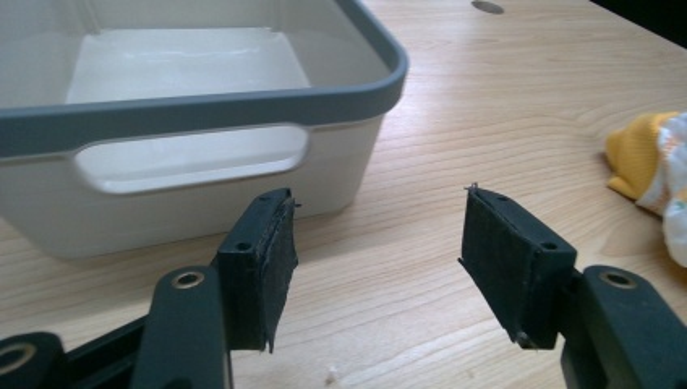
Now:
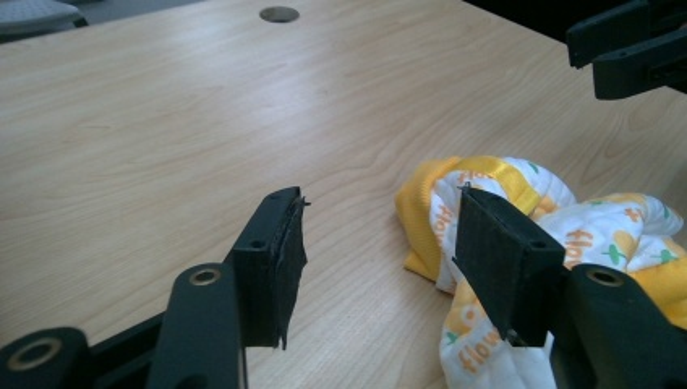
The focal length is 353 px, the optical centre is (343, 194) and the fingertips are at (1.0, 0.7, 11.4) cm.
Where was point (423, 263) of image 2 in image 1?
[629, 183]
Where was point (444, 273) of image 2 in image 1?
[656, 187]
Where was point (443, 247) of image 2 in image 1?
[668, 160]
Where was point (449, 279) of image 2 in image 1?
[659, 193]
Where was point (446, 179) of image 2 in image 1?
[678, 117]
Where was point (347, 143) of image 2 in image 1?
[553, 101]
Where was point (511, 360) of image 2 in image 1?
out of view
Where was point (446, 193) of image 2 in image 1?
[676, 126]
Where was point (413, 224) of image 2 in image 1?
[632, 149]
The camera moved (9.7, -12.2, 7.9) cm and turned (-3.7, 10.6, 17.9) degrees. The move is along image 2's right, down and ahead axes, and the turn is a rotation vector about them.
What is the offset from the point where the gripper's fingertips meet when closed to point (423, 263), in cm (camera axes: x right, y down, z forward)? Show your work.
In image 1: (629, 183)
Lens distortion: small
Corrected for the turn = (629, 183) rotated by (3.7, -10.6, -17.9) degrees = (519, 94)
Parallax in y = 94 − 263 = -169 px
Pixels from centre = 94 − 194 = -100 px
Depth = (focal length × move down − pixels from centre × move ahead) ÷ parallax = (353 × (-12.2) − (-100) × 7.9) ÷ (-169) = (-4306.6 − (-790)) ÷ (-169) = -3516.6 ÷ (-169) = 20.8 cm
Right of the camera = (x − centre x) × depth ÷ focal length = (423 − 343) × 20.8 ÷ 353 = 4.7 cm
Down from the camera = (y − centre y) × depth ÷ focal length = (263 − 194) × 20.8 ÷ 353 = 4.1 cm
From the fingertips = (right, down, depth) − fingertips = (4.7, 4.1, 20.8) − (1.0, 0.7, 11.4) = (3.7, 3.4, 9.4) cm
Would closing now pinch that exact spot? no
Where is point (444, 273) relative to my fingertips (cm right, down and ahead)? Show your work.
In image 1: (656, 187)
Lens distortion: small
Corrected for the turn = (656, 187) rotated by (3.7, -10.6, -17.9) degrees = (540, 91)
Parallax in y = 91 − 273 = -182 px
Pixels from centre = 91 − 194 = -103 px
Depth = (focal length × move down − pixels from centre × move ahead) ÷ parallax = (353 × (-12.2) − (-103) × 7.9) ÷ (-182) = (-4306.6 − (-813.7)) ÷ (-182) = -3492.9 ÷ (-182) = 19.2 cm
Right of the camera = (x − centre x) × depth ÷ focal length = (444 − 343) × 19.2 ÷ 353 = 5.5 cm
Down from the camera = (y − centre y) × depth ÷ focal length = (273 − 194) × 19.2 ÷ 353 = 4.3 cm
From the fingertips = (right, down, depth) − fingertips = (5.5, 4.3, 19.2) − (1.0, 0.7, 11.4) = (4.5, 3.6, 7.8) cm
Would closing now pinch that exact spot? no
